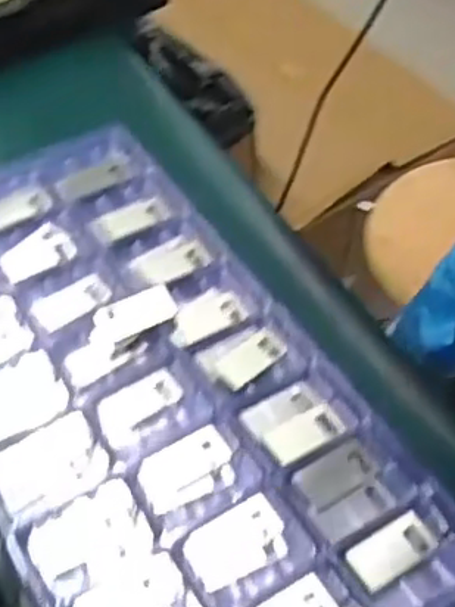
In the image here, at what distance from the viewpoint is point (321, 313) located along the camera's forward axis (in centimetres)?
67.5

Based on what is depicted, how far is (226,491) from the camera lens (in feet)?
1.47

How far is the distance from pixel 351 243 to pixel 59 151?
0.83 meters

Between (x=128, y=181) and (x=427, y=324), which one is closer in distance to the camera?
(x=128, y=181)

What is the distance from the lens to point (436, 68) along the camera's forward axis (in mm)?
1736

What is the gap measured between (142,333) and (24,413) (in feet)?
0.27

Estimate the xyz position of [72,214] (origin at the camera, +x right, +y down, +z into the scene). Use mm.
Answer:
(-103, -59, 568)

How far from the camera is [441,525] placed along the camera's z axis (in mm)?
449

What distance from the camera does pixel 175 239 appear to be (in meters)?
0.56

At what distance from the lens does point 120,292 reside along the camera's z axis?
52.9cm

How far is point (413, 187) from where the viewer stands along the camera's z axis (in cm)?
118.6

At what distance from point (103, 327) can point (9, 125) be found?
1.346ft

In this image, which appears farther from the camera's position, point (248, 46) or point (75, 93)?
point (248, 46)

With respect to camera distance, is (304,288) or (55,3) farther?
(55,3)

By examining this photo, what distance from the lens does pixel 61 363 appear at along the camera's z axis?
501 mm

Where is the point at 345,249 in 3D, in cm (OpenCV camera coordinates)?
(18.5, -8.5, 138.3)

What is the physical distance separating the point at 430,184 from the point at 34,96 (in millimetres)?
572

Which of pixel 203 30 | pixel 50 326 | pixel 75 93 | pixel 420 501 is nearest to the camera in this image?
pixel 420 501

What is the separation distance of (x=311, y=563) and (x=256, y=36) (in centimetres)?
115.2

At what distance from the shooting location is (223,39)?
55.52 inches

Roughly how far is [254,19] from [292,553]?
1.18 metres

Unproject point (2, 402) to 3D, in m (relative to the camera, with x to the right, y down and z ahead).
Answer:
(-0.127, 0.056, 0.478)

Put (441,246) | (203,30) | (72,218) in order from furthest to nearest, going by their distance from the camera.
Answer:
(203,30), (441,246), (72,218)
